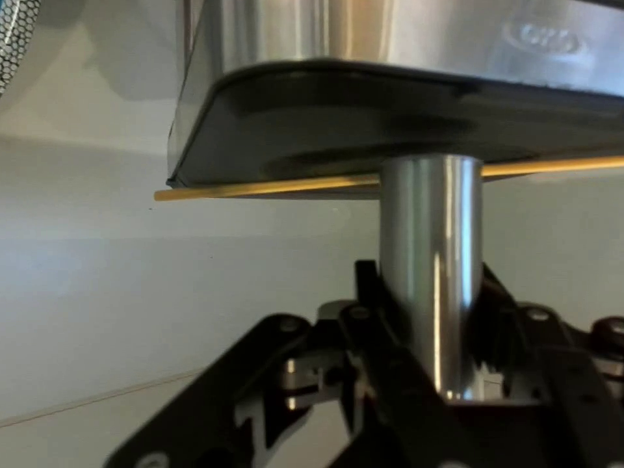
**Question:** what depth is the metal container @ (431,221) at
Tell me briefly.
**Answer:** About 14.1 centimeters from the camera.

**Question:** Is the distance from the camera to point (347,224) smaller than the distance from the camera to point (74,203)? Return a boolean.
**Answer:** false

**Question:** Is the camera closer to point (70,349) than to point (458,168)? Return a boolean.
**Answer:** false

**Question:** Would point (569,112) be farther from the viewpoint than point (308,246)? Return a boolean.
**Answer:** false

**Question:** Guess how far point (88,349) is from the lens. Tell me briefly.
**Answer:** Estimated at 47.0 centimeters.

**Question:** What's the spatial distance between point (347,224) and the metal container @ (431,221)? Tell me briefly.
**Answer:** ~60.8 centimeters

